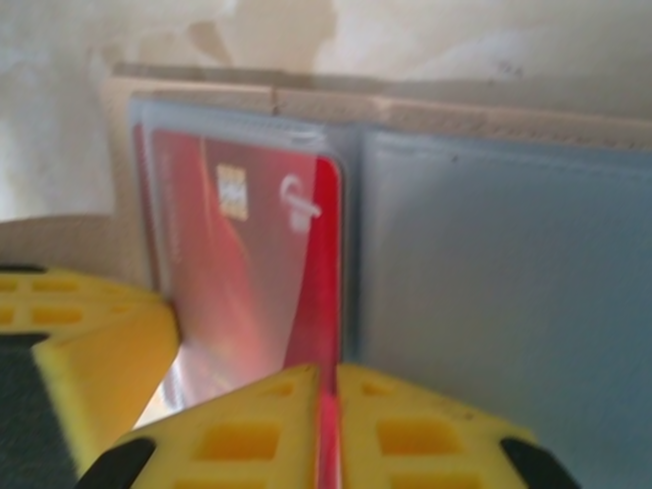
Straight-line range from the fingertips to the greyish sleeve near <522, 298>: 0.041 meters.
